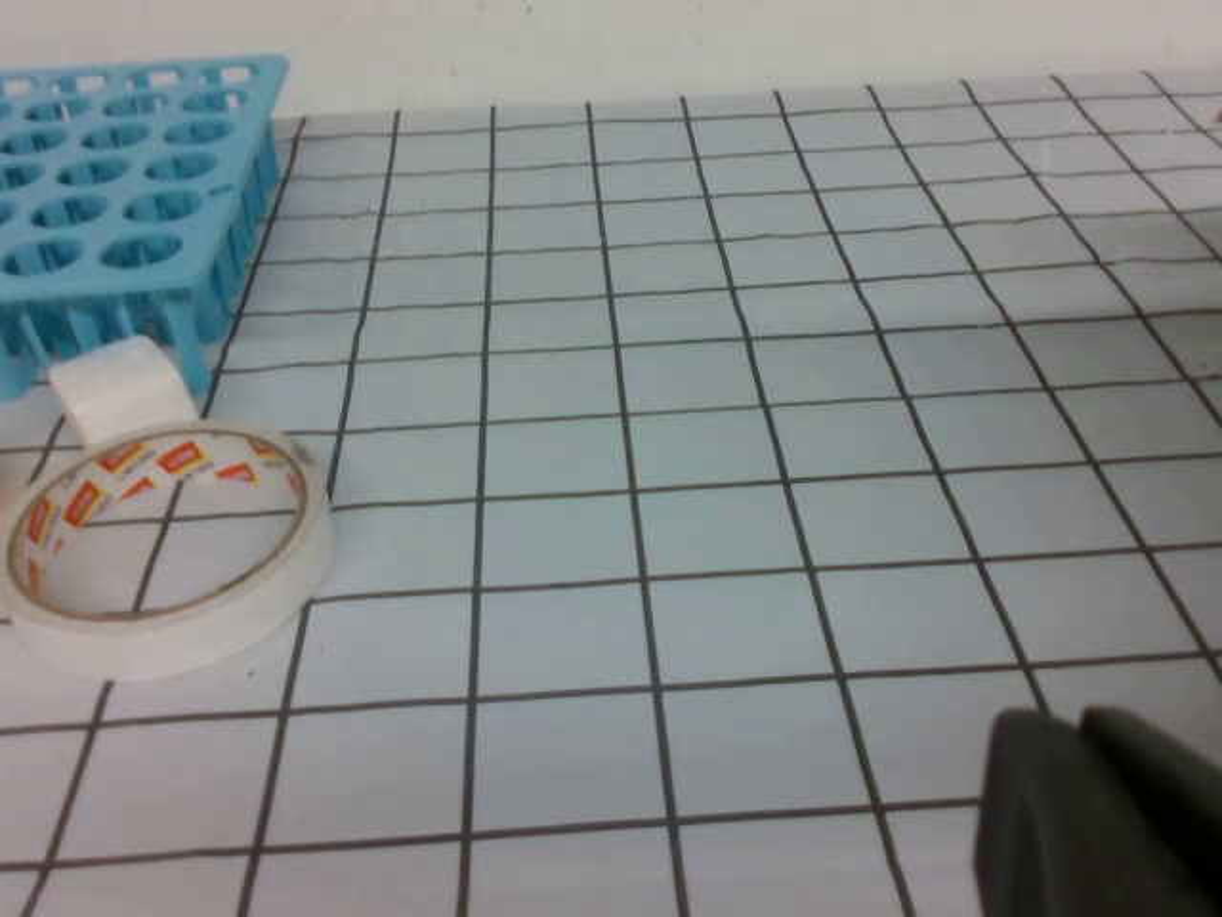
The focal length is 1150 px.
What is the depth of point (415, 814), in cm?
26.9
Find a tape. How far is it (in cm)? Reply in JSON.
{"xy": [172, 644], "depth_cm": 29.5}
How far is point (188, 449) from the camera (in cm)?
35.6
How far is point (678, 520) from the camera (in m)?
0.35
